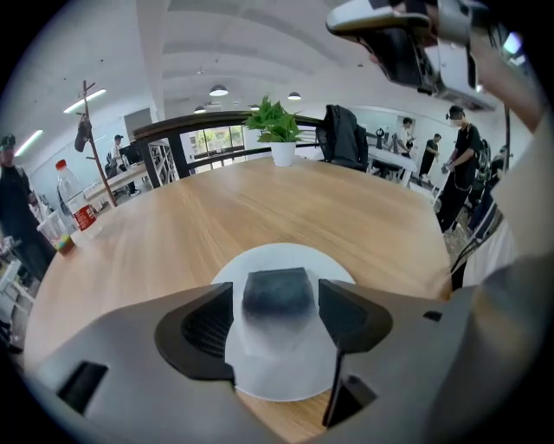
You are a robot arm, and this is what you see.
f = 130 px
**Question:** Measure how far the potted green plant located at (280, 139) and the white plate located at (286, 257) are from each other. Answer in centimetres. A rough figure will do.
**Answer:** Roughly 48 cm.

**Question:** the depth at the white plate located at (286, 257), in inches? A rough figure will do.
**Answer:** Roughly 6 in.

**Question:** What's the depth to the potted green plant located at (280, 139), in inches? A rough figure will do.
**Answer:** Roughly 18 in.

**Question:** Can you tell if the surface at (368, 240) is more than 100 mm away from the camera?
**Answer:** Yes.

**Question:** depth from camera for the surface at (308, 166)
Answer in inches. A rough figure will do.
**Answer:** Roughly 21 in.

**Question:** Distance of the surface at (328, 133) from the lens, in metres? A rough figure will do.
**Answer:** Roughly 1.04 m.

